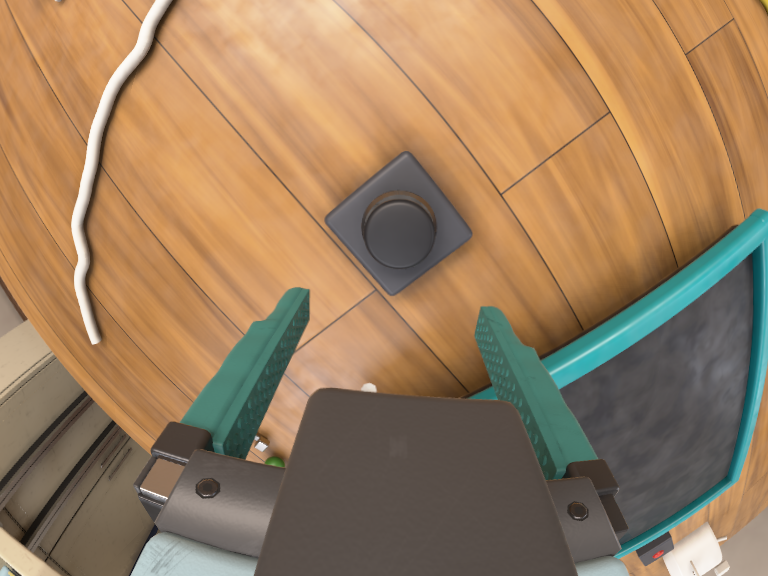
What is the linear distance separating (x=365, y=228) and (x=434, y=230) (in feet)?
0.162

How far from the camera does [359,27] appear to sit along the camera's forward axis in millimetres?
239

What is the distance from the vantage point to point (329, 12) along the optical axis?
0.767 feet

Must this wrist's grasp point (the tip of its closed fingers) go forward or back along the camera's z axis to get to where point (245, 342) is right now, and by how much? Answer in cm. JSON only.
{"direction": "back", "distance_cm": 5.4}

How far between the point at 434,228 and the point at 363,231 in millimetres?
58

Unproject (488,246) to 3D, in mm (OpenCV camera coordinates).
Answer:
(93, -37, 306)

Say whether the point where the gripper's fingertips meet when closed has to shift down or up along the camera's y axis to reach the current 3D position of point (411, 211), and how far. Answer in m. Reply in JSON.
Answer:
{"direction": "up", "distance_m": 0.065}

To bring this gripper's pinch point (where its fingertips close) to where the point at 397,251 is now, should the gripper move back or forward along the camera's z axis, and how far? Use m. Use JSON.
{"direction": "forward", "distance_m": 0.087}

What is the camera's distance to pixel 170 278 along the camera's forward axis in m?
0.327

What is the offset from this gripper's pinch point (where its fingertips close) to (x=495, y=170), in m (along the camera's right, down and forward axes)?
(0.090, -0.112, 0.113)

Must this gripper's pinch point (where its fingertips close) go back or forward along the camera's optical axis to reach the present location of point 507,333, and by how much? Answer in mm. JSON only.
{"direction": "back", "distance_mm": 29}

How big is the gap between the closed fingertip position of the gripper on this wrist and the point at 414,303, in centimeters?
16.2

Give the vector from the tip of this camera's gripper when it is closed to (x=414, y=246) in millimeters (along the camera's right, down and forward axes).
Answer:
(17, -42, 85)

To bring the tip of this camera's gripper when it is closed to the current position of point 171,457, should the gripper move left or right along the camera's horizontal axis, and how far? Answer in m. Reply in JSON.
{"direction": "left", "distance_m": 0.052}

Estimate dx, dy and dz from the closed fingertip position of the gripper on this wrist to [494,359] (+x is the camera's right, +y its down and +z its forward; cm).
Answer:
(3.9, 1.7, -3.3)

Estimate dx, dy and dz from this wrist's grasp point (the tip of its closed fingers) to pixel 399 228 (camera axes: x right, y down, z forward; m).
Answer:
(0.006, -0.054, 0.080)

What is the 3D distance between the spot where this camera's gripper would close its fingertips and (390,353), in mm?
189

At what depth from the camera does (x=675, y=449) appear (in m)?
0.344

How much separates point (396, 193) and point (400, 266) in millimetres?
57

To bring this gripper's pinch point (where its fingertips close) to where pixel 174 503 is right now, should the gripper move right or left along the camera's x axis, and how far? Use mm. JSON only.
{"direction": "left", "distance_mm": 40}
